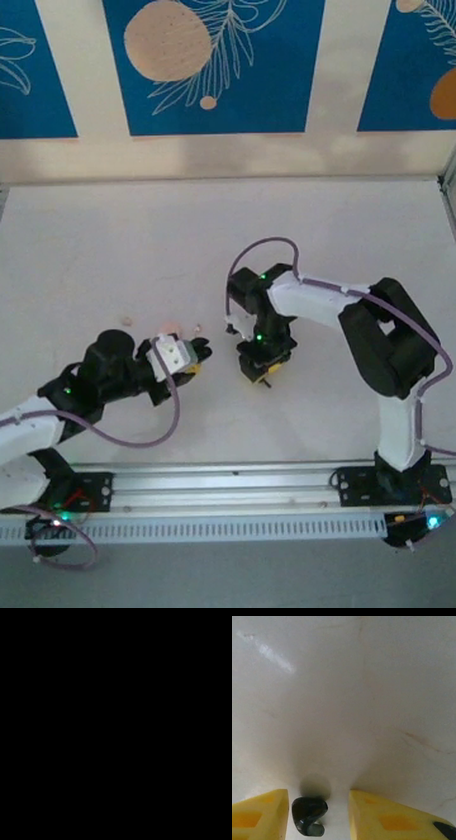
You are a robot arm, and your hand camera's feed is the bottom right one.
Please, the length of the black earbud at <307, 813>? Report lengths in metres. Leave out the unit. 0.019
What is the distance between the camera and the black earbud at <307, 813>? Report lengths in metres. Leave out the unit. 0.091
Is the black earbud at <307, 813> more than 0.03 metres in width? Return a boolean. false
